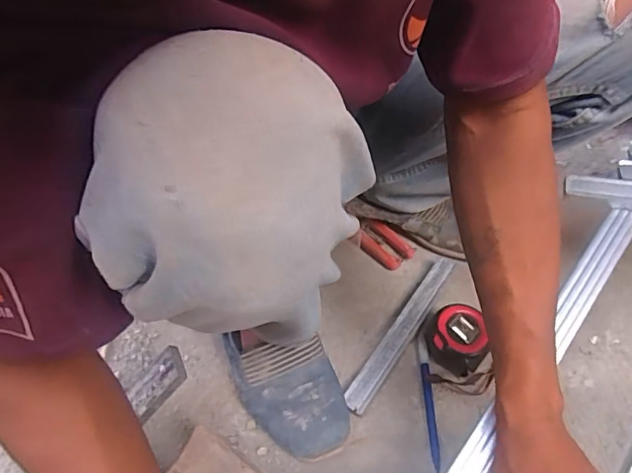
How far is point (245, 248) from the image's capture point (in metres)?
0.190

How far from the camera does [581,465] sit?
335mm

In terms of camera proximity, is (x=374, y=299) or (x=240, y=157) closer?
(x=240, y=157)

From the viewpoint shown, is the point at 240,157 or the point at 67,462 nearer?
the point at 240,157

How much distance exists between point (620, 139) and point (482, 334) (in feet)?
1.467

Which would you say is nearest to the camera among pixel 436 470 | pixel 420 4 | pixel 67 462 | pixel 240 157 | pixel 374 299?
pixel 240 157

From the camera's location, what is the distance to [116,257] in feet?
0.658

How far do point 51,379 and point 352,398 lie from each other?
297mm

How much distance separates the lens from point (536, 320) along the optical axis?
1.155 ft

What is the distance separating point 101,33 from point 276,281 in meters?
0.116

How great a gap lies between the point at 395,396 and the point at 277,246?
0.401m

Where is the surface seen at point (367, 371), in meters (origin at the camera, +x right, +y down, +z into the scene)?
(0.057, 0.149, 0.549)

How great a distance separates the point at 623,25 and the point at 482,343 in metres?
0.329

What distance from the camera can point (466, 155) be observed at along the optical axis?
36.5cm

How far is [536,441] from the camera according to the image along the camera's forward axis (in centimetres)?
34.0

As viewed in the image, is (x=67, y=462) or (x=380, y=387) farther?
(x=380, y=387)

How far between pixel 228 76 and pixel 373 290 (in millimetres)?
479

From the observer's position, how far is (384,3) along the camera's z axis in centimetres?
25.1

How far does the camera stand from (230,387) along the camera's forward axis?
0.558 metres

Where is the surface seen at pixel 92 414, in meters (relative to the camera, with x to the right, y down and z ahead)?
(-0.146, 0.116, 0.335)

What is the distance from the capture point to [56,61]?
0.187 meters

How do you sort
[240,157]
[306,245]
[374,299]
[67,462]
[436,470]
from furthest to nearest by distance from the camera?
[374,299] → [436,470] → [67,462] → [306,245] → [240,157]

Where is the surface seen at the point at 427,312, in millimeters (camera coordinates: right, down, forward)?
(133, 90, 586)
